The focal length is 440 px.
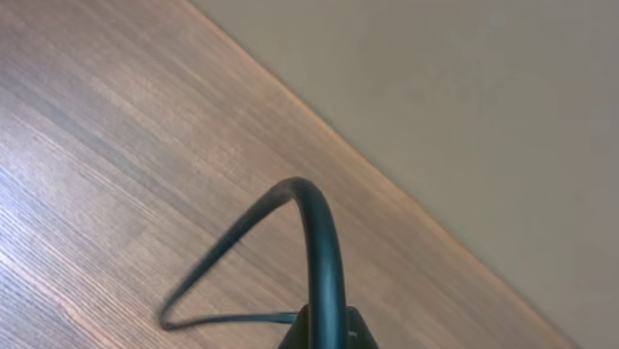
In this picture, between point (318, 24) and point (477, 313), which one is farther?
point (477, 313)

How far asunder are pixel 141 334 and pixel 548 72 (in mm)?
464

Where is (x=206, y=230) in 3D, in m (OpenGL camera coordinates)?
(-0.103, -0.057, -0.443)

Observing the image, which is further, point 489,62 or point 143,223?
point 489,62

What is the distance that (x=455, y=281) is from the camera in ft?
1.899

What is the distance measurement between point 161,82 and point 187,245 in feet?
0.654

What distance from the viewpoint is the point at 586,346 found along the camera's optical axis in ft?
2.093

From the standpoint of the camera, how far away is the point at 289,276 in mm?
463

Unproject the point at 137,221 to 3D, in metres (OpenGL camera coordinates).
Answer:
(-0.161, -0.044, -0.415)

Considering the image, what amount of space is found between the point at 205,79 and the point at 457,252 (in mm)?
417

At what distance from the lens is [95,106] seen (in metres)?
0.452

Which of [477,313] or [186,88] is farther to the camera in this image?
[477,313]

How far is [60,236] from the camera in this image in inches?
14.85

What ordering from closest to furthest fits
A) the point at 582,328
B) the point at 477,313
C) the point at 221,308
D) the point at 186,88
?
the point at 221,308, the point at 186,88, the point at 477,313, the point at 582,328

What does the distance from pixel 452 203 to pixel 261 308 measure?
1.021 ft

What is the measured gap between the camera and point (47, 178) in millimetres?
396

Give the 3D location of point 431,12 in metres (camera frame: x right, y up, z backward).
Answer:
(0.131, 0.174, -0.458)

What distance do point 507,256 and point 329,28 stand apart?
1.313ft

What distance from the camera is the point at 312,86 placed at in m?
0.589

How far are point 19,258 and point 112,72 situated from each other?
220 mm

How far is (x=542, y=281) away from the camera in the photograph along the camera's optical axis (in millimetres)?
604

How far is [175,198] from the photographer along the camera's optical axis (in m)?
0.445

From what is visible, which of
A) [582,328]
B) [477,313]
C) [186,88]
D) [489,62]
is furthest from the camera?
[582,328]
